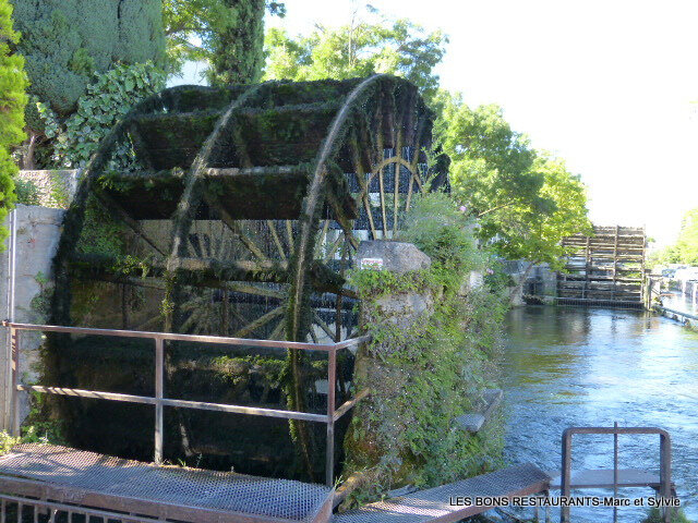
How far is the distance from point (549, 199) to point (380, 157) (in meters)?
14.1

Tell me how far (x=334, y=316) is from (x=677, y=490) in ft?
14.9

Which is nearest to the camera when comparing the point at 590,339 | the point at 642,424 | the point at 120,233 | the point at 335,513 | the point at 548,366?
the point at 335,513

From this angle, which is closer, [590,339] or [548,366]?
[548,366]

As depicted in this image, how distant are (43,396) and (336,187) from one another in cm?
302

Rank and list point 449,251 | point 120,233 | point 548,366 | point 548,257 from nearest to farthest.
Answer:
point 449,251
point 120,233
point 548,366
point 548,257

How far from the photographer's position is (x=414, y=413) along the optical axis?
462cm

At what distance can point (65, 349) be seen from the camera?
5.54 m

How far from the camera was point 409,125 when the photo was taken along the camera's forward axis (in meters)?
8.29

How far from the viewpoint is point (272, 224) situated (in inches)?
324

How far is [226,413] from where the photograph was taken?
5.78 m

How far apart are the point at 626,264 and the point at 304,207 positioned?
2545cm

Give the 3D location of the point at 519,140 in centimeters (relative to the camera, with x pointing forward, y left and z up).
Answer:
(2106, -568, 405)

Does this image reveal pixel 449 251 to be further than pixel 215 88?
No

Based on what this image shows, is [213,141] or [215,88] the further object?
[215,88]

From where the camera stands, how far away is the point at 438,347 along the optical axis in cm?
477

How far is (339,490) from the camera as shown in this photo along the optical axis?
403 cm

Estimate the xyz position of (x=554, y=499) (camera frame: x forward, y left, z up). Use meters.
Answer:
(5.04, -1.64, -1.90)

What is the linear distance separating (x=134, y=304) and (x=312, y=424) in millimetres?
2752

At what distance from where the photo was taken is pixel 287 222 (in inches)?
316

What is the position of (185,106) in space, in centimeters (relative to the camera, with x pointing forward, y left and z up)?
(748, 193, 184)

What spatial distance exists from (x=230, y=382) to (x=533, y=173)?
16.0 meters

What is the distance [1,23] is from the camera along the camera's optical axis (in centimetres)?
439
